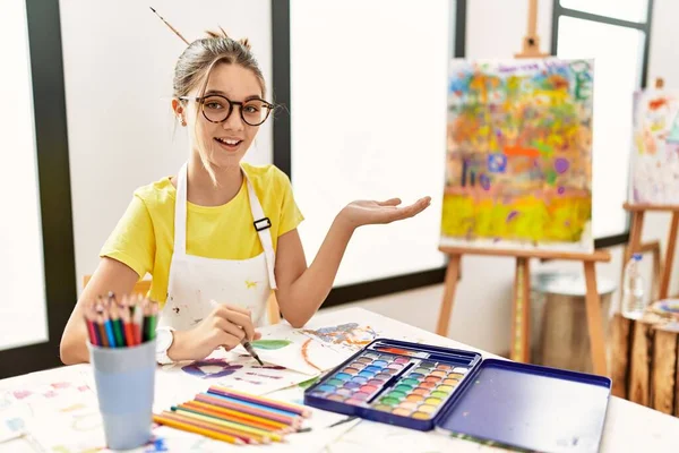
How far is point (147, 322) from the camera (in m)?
0.781
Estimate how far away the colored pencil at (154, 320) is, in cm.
78.7
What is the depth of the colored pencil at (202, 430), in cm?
84.4
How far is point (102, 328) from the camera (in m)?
0.756
